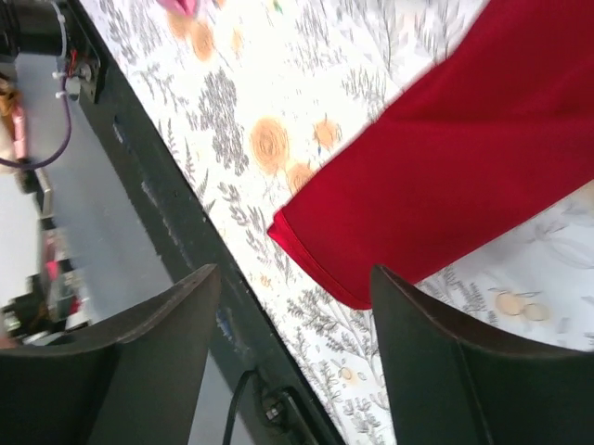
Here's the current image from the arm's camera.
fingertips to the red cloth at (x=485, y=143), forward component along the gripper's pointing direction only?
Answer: 41mm
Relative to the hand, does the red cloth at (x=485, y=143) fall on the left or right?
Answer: Right
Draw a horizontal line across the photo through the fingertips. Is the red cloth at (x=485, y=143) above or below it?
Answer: Above
